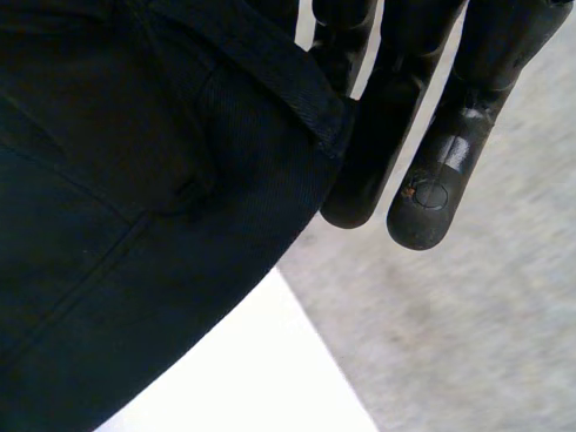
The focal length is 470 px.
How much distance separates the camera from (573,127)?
577 mm

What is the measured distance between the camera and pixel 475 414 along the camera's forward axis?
64.6 centimetres

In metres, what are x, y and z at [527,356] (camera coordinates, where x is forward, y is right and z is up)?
(0.614, 0.319, -0.187)

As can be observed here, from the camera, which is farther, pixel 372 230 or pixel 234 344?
pixel 372 230

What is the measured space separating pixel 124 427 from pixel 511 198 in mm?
528

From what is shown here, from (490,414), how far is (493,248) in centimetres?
23.5

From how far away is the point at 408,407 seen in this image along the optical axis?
2.245 ft

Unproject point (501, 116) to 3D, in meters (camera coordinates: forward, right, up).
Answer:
(0.609, 0.275, 0.128)

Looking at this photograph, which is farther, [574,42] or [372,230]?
[372,230]

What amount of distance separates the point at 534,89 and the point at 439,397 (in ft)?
1.436

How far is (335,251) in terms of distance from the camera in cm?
71.5

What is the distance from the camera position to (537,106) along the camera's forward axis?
592mm

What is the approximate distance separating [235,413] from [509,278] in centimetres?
39.6

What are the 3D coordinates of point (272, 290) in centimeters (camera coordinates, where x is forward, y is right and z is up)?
(70.2, -2.5, -11.4)

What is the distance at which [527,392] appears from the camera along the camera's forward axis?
61.6 centimetres

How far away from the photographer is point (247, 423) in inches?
19.22

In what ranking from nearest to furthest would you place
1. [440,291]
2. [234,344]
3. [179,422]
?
[179,422]
[234,344]
[440,291]

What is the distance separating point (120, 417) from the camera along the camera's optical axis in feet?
1.228

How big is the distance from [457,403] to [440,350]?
0.080 m

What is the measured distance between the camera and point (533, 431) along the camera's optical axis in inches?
24.27

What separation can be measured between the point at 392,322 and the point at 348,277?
0.092 m

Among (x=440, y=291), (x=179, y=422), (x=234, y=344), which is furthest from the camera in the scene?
(x=440, y=291)

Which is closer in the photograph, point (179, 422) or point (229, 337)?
point (179, 422)
